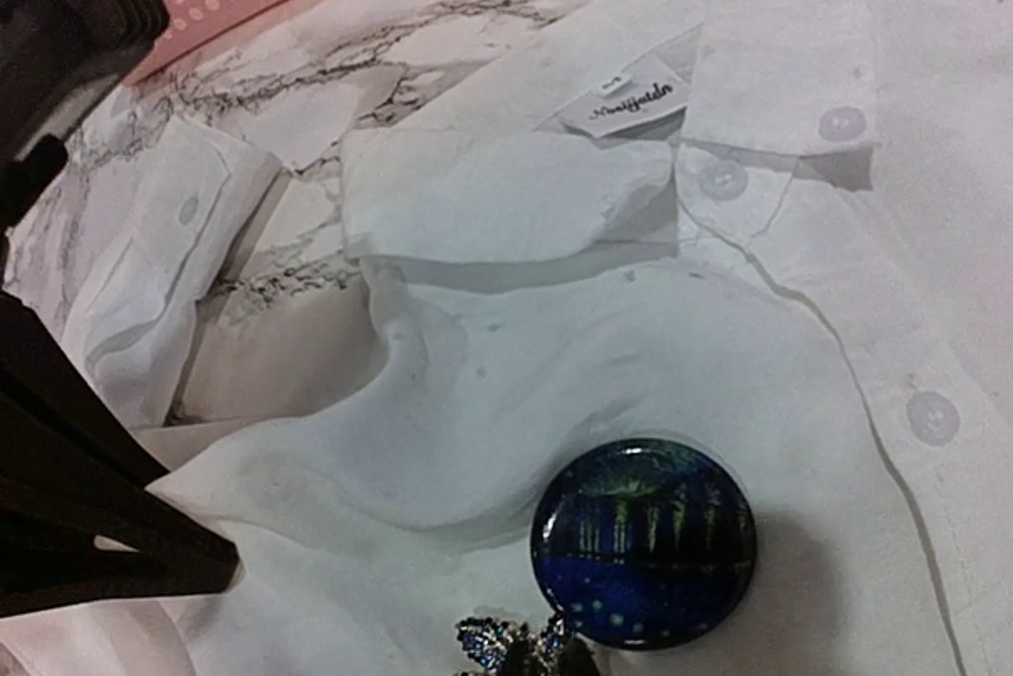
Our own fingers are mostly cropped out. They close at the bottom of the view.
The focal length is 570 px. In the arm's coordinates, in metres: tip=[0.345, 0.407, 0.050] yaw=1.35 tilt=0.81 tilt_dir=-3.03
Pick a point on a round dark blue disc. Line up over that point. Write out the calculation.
Round dark blue disc: at (643, 542)
Going straight down, the gripper lands at: (546, 662)
Offset right in the picture ≈ 0.017 m
Offset up in the picture ≈ 0.022 m
Picture right, in the arm's axes = (cos(yaw), sin(yaw)) = (cos(1.35), sin(1.35)) = (0.219, 0.976)
Picture up, in the arm's axes = (-sin(yaw), cos(yaw)) = (-0.976, 0.219)
Move = offset right × picture right + offset up × picture up = 0.017 × (0.219, 0.976) + 0.022 × (-0.976, 0.219) = (-0.018, 0.021) m
Goal = tip + move = (0.345, 0.407) + (-0.018, 0.021) = (0.327, 0.428) m
Length of the move = √((-0.018)² + 0.021²) = 0.028 m
Lined up already (within 0.02 m)? 0.028 ≥ 0.02, so no
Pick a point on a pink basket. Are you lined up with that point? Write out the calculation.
Pink basket: at (210, 0)
Going straight down, the gripper lands at: (546, 662)
Offset right in the picture ≈ -0.174 m
Offset up in the picture ≈ 0.278 m
Picture right, in the arm's axes = (cos(yaw), sin(yaw)) = (cos(1.35), sin(1.35)) = (0.219, 0.976)
Picture up, in the arm's axes = (-sin(yaw), cos(yaw)) = (-0.976, 0.219)
Move = offset right × picture right + offset up × picture up = -0.174 × (0.219, 0.976) + 0.278 × (-0.976, 0.219) = (-0.309, -0.109) m
Goal = tip + move = (0.345, 0.407) + (-0.309, -0.109) = (0.036, 0.298) m
Length of the move = √((-0.309)² + (-0.109)²) = 0.328 m
Lined up (within 0.02 m)? 0.328 ≥ 0.02, so no
